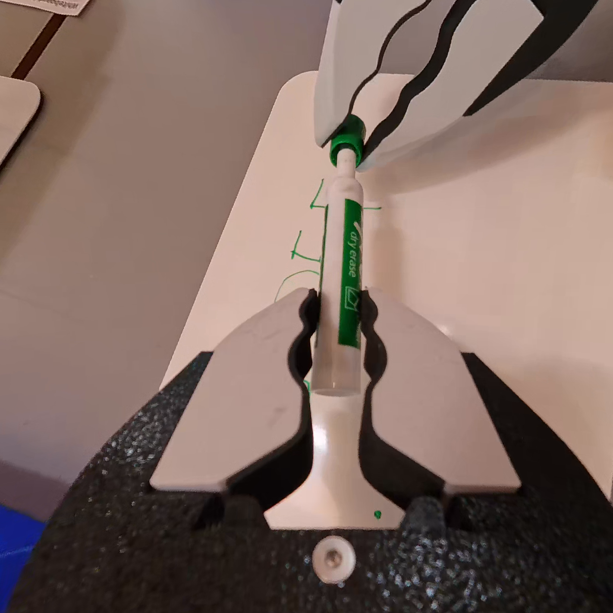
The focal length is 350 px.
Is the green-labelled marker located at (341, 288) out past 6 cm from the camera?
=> Yes
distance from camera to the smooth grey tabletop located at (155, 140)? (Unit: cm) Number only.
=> 28.5
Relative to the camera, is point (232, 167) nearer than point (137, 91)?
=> Yes
